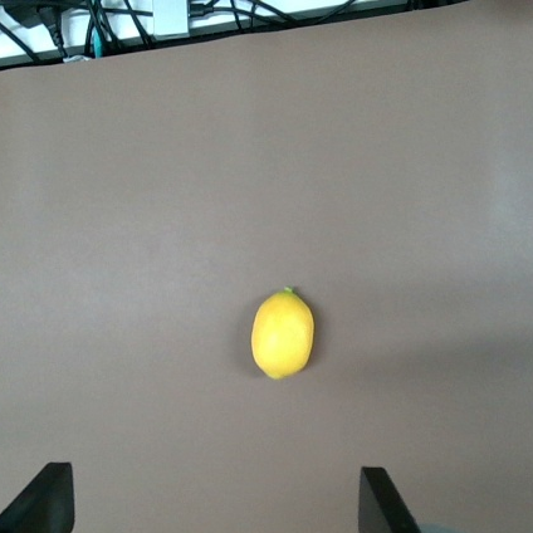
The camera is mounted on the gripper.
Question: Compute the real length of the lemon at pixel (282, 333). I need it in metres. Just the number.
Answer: 0.090

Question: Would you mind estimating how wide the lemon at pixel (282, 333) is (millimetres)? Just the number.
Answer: 64

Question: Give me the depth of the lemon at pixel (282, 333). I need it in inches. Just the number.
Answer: 19.0

